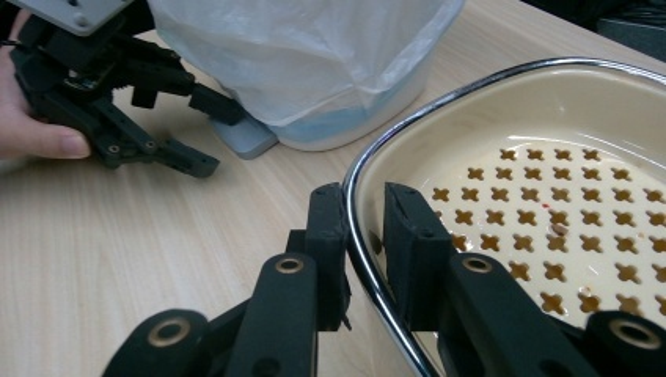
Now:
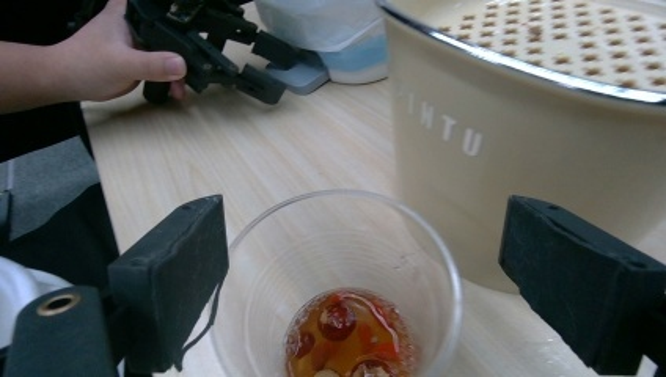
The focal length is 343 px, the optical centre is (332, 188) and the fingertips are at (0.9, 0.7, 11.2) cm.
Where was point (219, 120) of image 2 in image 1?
[146, 185]
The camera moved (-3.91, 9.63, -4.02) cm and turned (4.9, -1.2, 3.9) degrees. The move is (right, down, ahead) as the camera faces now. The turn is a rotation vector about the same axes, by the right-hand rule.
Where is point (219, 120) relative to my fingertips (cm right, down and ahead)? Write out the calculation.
In image 1: (146, 185)
Lens distortion: small
Without the rotation = (146, 185) rotated by (-4.9, 1.2, -3.9) degrees = (156, 227)
Disparity in y = 227 − 120 = 107 px
Pixels from centre = 227 − 188 = 39 px
Depth = (focal length × move down − pixels from centre × move ahead) ÷ disparity = (343 × 9.63 − 39 × (-4.02)) ÷ 107 = (3303.09 − (-156.78)) ÷ 107 = 3459.87 ÷ 107 = 32.3 cm
Right of the camera = (x − centre x) × depth ÷ focal length = (219 − 332) × 32.3 ÷ 343 = -10.6 cm
Down from the camera = (y − centre y) × depth ÷ focal length = (120 − 188) × 32.3 ÷ 343 = -6.4 cm
Offset = (right, down, depth) − fingertips = (-10.6, -6.4, 32.3) − (0.9, 0.7, 11.2) = (-11.5, -7.1, 21.1) cm
If I closed now, would that point be between the fingertips? no
